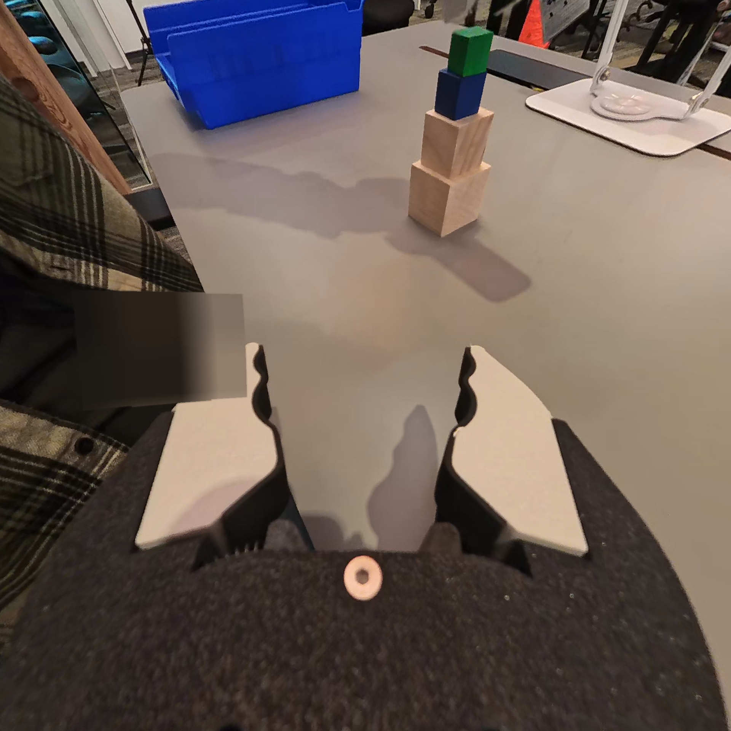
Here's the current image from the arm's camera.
Is the green cube at pixel [470, 52] in excess of 50 cm from the lens? Return a boolean.
False
What's the depth to the spot at pixel [601, 207]?
31.6 cm
Which is farther out, the grey table at pixel [593, 316] or the blue plastic bin at pixel [257, 63]?
The blue plastic bin
Tell me if the spot at pixel [21, 62] is farther away than the blue cube at pixel [458, 94]. Return a boolean.
True
